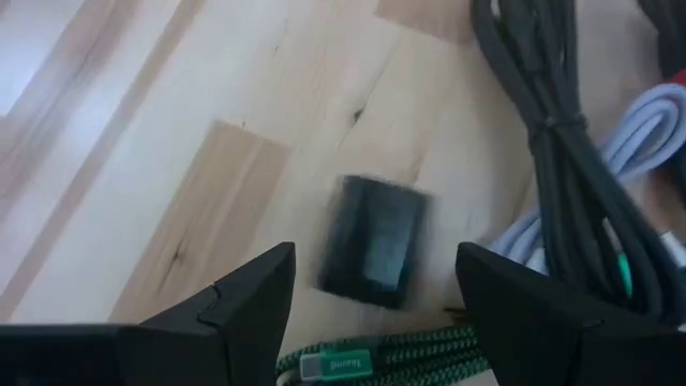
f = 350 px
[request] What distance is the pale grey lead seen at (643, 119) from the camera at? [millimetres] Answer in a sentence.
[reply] The pale grey lead seen at (643, 119) has a depth from the camera of 124 millimetres.
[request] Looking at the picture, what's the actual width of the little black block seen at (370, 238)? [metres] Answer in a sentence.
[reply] The width across the little black block seen at (370, 238) works out to 0.037 metres.
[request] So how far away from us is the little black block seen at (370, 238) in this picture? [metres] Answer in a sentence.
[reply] From the viewpoint of this photo, the little black block seen at (370, 238) is 0.135 metres away.
